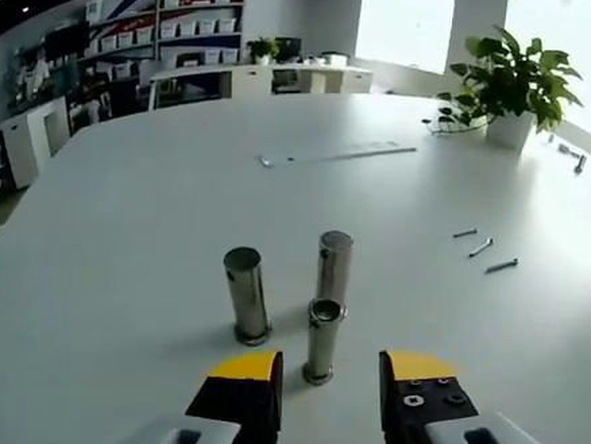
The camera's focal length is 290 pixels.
depth order the point at <282, 14> vs the point at <300, 323> - farther ... The point at <282, 14>.
the point at <379, 151>-the point at <88, 297> closer to camera ... The point at <88, 297>.
far object the point at <459, 39> vs the point at <277, 204> ... The point at <459, 39>.
camera-to-point at <275, 122> distance ... 23.8 in.
3D distance between the point at <282, 14> and the point at <379, 151> ... 210.5 in.
the point at <88, 297> / the point at <300, 323> distance ... 7.1 in.
distance from the point at <275, 122> to the point at <459, 39> ... 106.6 in.
